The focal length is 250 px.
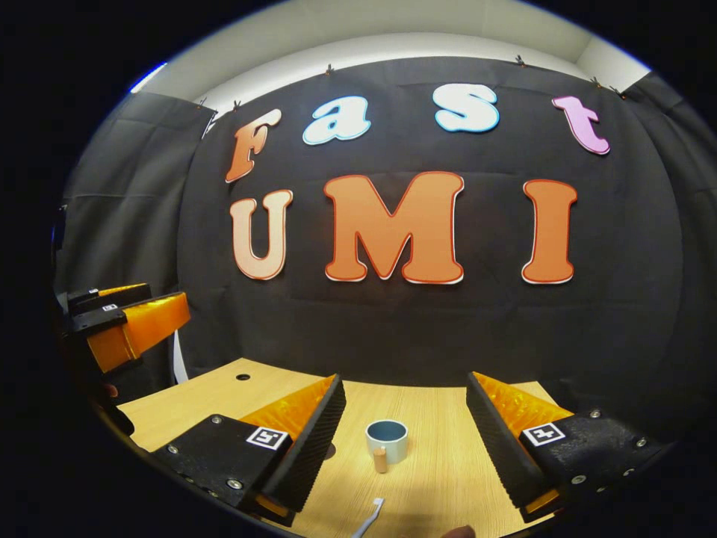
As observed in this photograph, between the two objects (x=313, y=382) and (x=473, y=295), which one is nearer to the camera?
(x=473, y=295)

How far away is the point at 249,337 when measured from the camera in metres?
0.79

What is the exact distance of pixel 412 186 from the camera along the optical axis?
545mm

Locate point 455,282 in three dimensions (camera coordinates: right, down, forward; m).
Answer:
(0.227, 0.037, 0.530)

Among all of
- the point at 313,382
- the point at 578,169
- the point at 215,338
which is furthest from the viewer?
the point at 215,338

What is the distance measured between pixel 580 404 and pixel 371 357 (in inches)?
25.52

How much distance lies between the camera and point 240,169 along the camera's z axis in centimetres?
75.3

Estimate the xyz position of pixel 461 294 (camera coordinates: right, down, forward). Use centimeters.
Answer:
(24.4, 6.8, 52.8)

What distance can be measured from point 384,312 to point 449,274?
19.7cm

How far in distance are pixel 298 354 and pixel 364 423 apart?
34.6 centimetres

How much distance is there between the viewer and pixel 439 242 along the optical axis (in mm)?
534

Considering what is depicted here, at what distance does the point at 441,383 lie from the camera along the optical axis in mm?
575

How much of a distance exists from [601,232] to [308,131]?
92.7cm

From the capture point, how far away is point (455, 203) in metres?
0.52

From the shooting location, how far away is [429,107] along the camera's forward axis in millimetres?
515

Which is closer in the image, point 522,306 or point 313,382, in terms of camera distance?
point 522,306

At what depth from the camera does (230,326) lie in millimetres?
802

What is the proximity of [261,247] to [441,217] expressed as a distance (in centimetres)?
54.1

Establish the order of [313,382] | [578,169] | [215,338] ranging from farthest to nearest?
1. [215,338]
2. [313,382]
3. [578,169]

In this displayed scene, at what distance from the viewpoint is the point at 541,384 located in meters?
0.46

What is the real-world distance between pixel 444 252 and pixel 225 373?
0.82 metres

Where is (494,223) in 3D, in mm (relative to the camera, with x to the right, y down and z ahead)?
(315, -124, 486)

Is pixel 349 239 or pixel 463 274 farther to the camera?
pixel 349 239
